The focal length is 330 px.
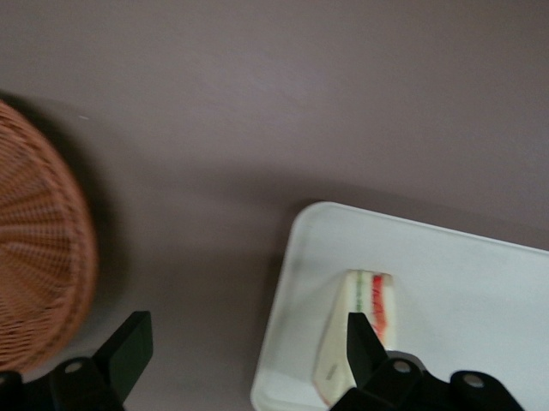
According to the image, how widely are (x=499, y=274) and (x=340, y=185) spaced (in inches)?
7.84

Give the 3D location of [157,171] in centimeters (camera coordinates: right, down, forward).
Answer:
(-11.8, -3.8, 32.7)

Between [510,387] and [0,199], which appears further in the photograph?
[510,387]

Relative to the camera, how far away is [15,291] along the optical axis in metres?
0.342

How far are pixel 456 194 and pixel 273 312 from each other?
8.88 inches

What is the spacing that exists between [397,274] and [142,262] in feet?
0.884

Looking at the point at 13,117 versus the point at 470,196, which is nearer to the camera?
the point at 13,117

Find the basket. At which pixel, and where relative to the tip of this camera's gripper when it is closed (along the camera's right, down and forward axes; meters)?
(38, 248), offset (-0.227, -0.013, 0.168)

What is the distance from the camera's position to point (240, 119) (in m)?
0.317

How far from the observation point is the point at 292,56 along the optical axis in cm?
30.4

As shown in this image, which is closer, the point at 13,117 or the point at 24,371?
the point at 13,117

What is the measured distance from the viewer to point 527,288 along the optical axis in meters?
0.357

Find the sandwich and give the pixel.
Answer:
[343, 332]

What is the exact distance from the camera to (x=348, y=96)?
0.313 m

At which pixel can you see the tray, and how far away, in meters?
[463,282], 0.355 meters

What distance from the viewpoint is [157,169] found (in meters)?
0.327

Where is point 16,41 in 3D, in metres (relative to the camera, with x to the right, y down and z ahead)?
(-0.235, -0.152, 0.300)

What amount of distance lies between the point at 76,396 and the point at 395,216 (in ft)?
1.014

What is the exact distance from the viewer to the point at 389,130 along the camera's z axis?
319 millimetres

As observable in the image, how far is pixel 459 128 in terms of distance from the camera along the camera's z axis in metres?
0.319
